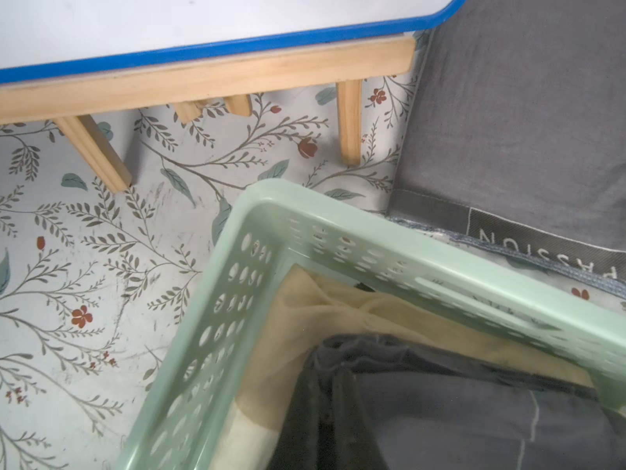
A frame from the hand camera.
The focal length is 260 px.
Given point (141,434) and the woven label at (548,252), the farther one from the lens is the woven label at (548,252).
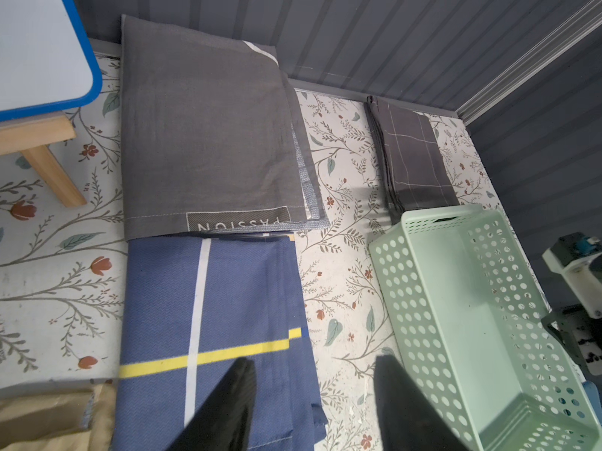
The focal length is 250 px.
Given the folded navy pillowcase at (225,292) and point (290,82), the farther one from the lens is point (290,82).
